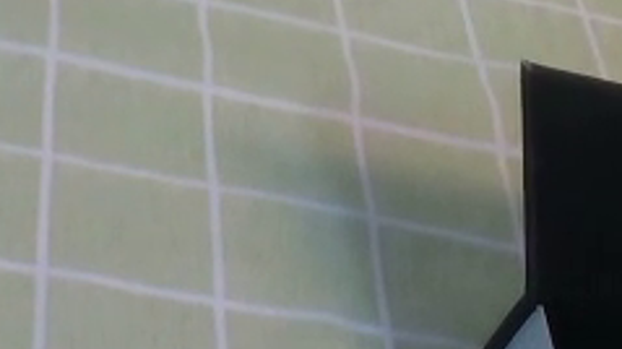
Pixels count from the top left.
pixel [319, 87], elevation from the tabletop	0cm
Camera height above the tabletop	31cm
